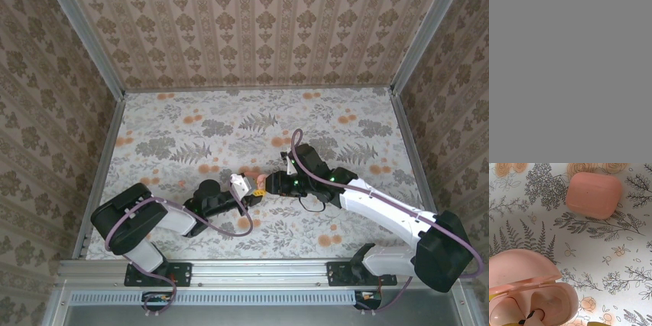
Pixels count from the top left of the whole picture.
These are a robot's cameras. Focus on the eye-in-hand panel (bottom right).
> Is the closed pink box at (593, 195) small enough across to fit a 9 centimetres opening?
Yes
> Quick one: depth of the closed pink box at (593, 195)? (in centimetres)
20.2 centimetres
